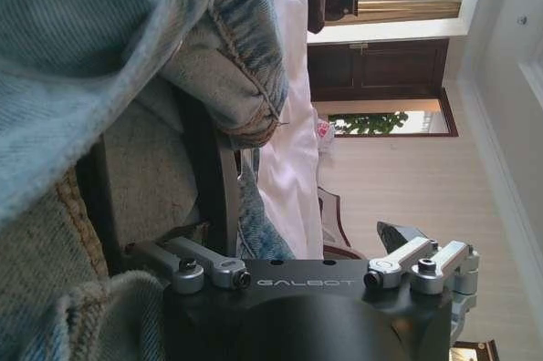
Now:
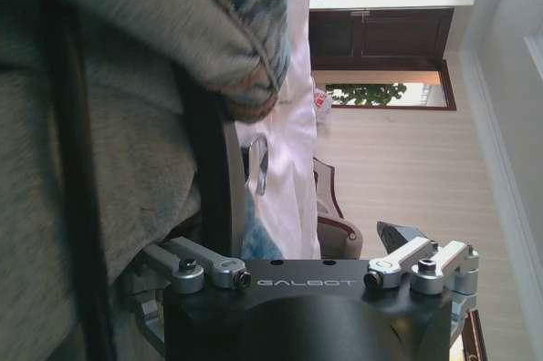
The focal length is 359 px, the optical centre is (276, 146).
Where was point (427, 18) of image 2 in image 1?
[424, 49]
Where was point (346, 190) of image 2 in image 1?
[352, 219]
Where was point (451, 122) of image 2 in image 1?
[454, 148]
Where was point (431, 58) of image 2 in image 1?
[430, 87]
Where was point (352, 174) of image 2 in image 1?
[358, 202]
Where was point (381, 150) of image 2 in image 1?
[385, 178]
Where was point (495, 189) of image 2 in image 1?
[502, 213]
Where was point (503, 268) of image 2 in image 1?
[517, 295]
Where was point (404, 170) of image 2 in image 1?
[410, 197]
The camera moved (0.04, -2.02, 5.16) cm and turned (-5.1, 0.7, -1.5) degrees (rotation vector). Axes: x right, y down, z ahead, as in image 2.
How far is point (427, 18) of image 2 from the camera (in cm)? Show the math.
In image 1: (424, 49)
Lens distortion: small
Corrected for the turn = (424, 49) rotated by (5.1, -0.7, 1.5) degrees = (426, 18)
Disparity in x = 426 − 427 = -1 px, too small to triangulate
Depth by eye ≈ 445.4 cm
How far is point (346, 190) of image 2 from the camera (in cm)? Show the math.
In image 1: (352, 219)
Lens distortion: small
Corrected for the turn = (352, 219) rotated by (5.1, -0.7, 1.5) degrees = (345, 188)
Disparity in y = 188 − 190 = -2 px, too small to triangulate
Depth by eye ≈ 389.3 cm
